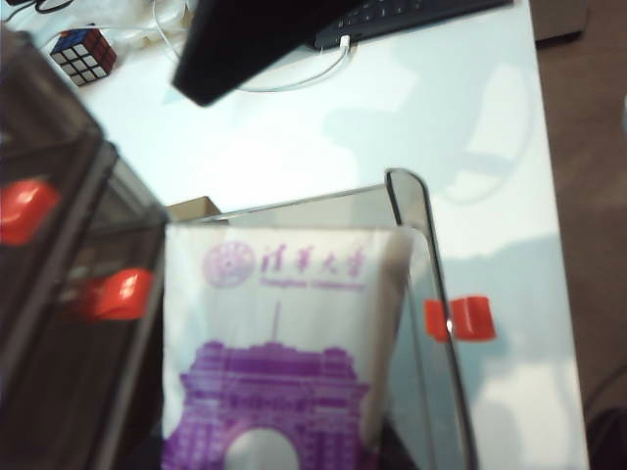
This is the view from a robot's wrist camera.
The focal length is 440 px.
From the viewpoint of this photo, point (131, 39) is 69.9cm away.
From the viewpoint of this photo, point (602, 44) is 142.3cm away.
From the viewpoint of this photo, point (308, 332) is 8.2cm away.
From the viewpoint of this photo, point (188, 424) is 8.3cm away.
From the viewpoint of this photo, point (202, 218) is 28.8cm away.
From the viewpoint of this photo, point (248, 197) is 41.9cm away.
